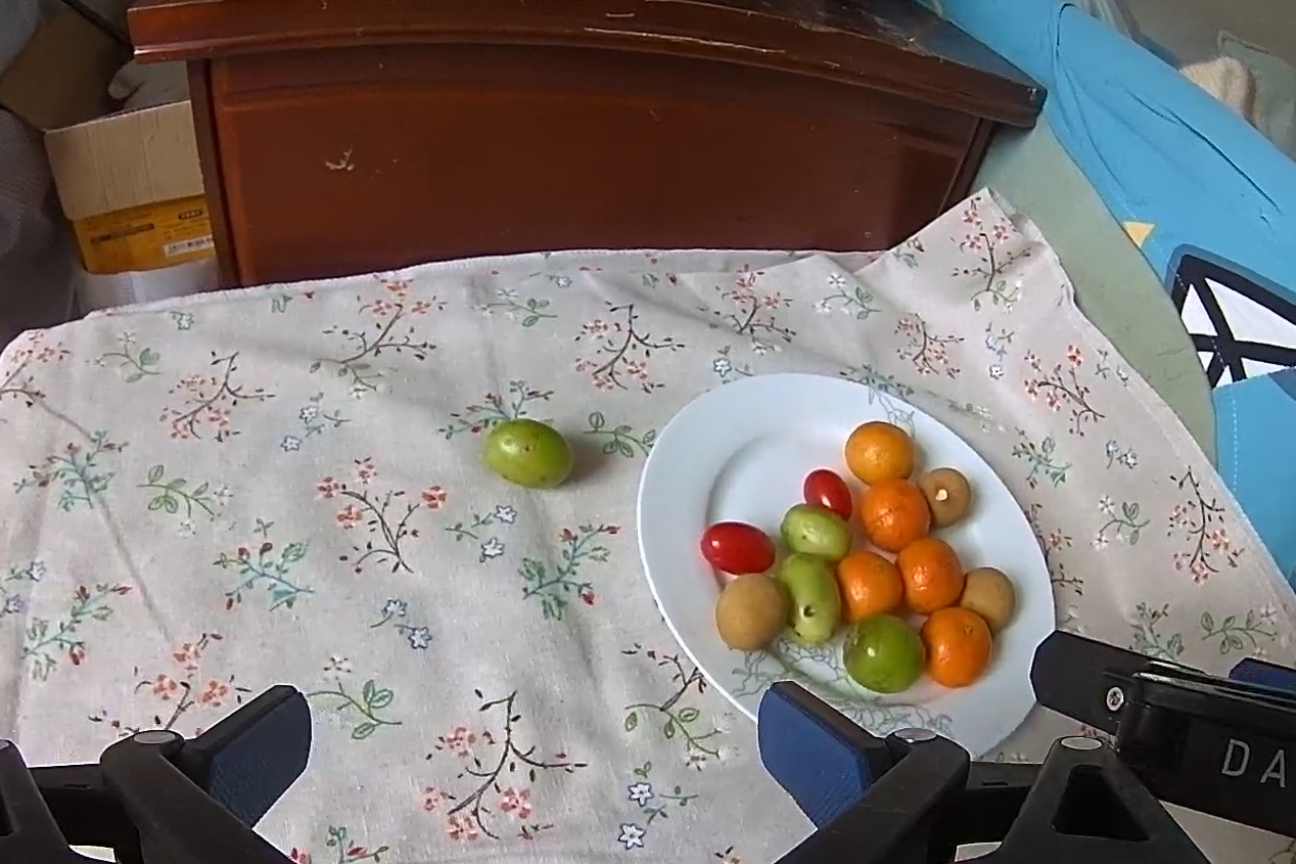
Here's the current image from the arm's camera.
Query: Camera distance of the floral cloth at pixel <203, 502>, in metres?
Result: about 0.303 m
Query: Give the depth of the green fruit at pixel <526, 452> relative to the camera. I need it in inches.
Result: about 12.2 in
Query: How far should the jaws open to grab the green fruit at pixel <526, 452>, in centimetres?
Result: about 3.7 cm
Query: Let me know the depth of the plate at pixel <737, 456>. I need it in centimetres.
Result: about 33.8 cm
